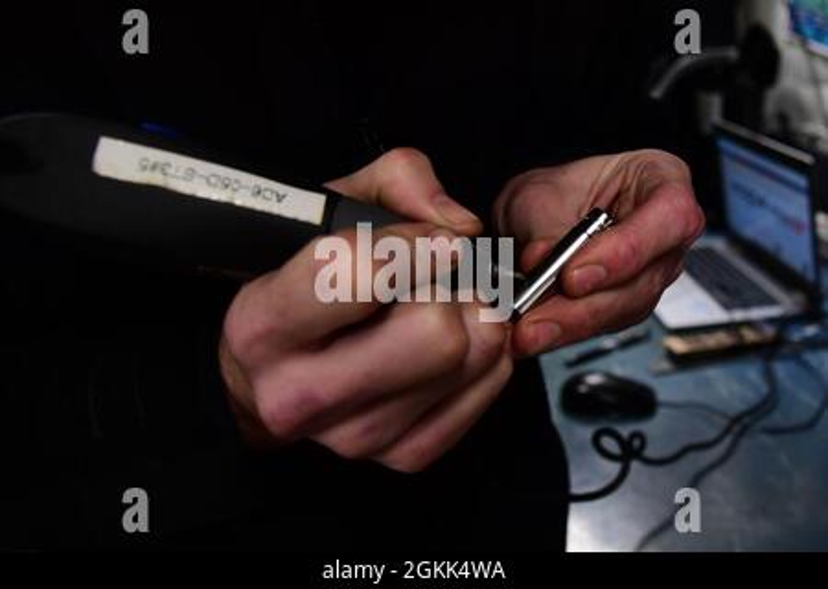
Measured from the camera, the laptop keyboard at (725, 280) is 1.49 m away.
